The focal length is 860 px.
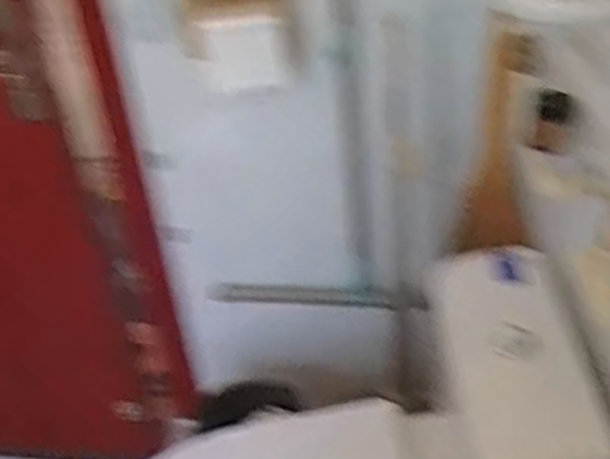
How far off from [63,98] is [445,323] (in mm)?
841

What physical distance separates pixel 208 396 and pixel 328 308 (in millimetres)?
347

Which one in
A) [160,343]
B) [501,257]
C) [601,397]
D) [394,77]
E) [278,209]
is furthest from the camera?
[160,343]

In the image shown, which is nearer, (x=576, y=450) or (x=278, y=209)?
(x=576, y=450)

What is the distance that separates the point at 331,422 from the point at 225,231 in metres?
0.45

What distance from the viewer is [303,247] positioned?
66.47 inches

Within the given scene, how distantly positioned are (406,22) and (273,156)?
0.39 m

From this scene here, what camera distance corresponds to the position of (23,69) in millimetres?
1452

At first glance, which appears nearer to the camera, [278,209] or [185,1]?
[185,1]

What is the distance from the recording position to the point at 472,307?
127.5 centimetres

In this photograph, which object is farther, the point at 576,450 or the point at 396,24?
the point at 396,24

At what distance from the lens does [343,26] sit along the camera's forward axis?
57.75 inches

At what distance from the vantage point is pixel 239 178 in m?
1.62

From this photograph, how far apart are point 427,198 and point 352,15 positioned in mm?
336

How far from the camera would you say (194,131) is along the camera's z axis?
1.55m

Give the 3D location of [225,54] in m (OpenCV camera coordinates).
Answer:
(-0.135, -0.297, 1.460)

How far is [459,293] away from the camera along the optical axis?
1.31 meters

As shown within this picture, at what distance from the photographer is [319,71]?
1516 mm

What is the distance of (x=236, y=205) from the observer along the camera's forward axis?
5.421 feet

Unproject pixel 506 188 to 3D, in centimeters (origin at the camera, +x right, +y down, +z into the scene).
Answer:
(34.8, -7.0, 146.5)

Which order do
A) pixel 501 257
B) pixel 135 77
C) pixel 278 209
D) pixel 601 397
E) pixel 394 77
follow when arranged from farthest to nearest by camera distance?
pixel 278 209 → pixel 135 77 → pixel 394 77 → pixel 501 257 → pixel 601 397

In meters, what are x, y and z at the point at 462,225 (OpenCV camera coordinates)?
(0.276, -0.007, 1.489)

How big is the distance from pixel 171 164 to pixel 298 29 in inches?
13.71
